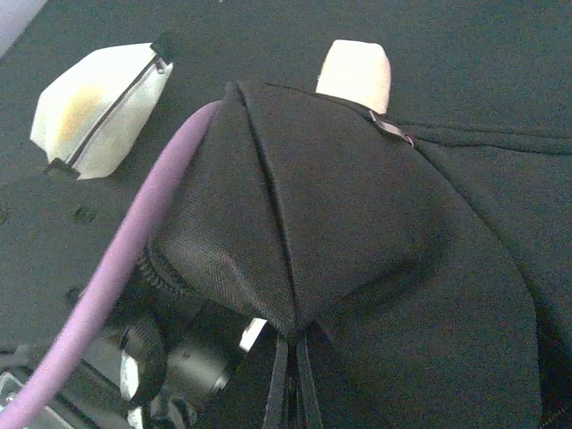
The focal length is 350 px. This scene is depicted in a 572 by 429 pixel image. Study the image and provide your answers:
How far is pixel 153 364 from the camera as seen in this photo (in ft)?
0.574

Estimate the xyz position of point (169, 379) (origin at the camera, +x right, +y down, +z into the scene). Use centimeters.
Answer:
(-5.9, 8.5, 18.0)

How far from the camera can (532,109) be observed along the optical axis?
41.5 centimetres

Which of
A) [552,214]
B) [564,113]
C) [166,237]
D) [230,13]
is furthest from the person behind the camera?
[230,13]

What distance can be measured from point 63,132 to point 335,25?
380 mm

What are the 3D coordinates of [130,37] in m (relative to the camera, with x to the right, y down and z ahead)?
(-0.233, -0.272, 0.530)

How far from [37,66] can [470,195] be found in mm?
644

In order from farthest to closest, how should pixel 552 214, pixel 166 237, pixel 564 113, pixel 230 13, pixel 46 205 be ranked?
pixel 230 13, pixel 564 113, pixel 552 214, pixel 46 205, pixel 166 237

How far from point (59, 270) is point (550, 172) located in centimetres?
43.5

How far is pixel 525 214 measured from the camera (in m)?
0.350

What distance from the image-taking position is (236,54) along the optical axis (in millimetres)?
494

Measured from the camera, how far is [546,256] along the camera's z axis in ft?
1.093

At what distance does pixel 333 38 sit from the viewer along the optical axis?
479 mm

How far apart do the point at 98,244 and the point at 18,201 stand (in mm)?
31

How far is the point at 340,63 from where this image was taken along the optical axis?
1.350 ft

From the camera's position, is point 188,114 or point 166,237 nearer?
point 166,237

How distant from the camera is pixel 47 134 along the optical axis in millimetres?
408

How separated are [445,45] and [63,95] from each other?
479 mm

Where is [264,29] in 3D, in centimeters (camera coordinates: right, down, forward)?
(-2.5, -26.6, 49.9)

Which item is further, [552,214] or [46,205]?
[552,214]

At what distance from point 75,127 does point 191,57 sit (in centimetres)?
19.3

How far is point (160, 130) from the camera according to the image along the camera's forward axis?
478 mm

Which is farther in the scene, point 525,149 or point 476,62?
point 476,62
